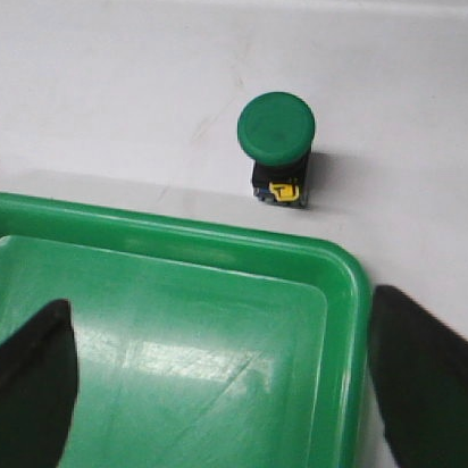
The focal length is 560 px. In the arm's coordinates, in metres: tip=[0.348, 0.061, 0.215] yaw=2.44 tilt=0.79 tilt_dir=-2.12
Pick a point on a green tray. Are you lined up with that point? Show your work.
Green tray: pixel (220, 334)
Spot straight below the gripper: (286, 393)
Error right in the picture ≈ -0.034 m
Error up in the picture ≈ 0.031 m
Picture right, in the arm's axes = (cos(yaw), sin(yaw)) = (cos(2.44), sin(2.44)) = (-0.764, 0.645)
Picture up, in the arm's axes = (-sin(yaw), cos(yaw)) = (-0.645, -0.764)
Move = error right * picture right + error up * picture up = -0.034 * (-0.764, 0.645) + 0.031 * (-0.645, -0.764) = (0.006, -0.046) m
Target = tip + move = (0.348, 0.061) + (0.006, -0.046) = (0.354, 0.015) m
Length of the move = sqrt(0.006^2 + (-0.046)^2) = 0.046 m
Lined up (within 0.02 m)? 0.046 >= 0.02, so no
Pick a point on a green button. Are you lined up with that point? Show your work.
Green button: pixel (276, 126)
Spot straight below the gripper: (286, 393)
Error right in the picture ≈ 0.008 m
Error up in the picture ≈ 0.116 m
Picture right, in the arm's axes = (cos(yaw), sin(yaw)) = (cos(2.44), sin(2.44)) = (-0.764, 0.645)
Picture up, in the arm's axes = (-sin(yaw), cos(yaw)) = (-0.645, -0.764)
Move = error right * picture right + error up * picture up = 0.008 * (-0.764, 0.645) + 0.116 * (-0.645, -0.764) = (-0.081, -0.083) m
Target = tip + move = (0.348, 0.061) + (-0.081, -0.083) = (0.267, -0.022) m
Length of the move = sqrt((-0.081)^2 + (-0.083)^2) = 0.116 m
Lined up (within 0.02 m)? 0.116 >= 0.02, so no
